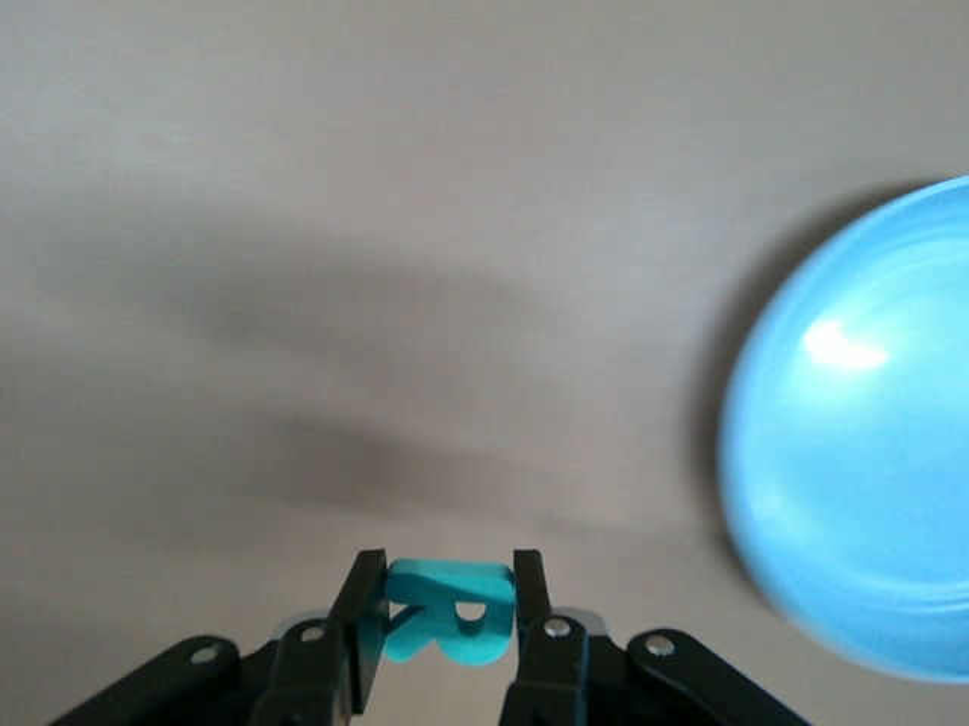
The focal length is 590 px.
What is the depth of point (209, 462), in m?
0.25
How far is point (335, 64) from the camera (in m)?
0.22
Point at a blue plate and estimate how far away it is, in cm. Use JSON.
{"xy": [845, 422], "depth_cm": 23.7}
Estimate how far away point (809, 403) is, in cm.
23.6
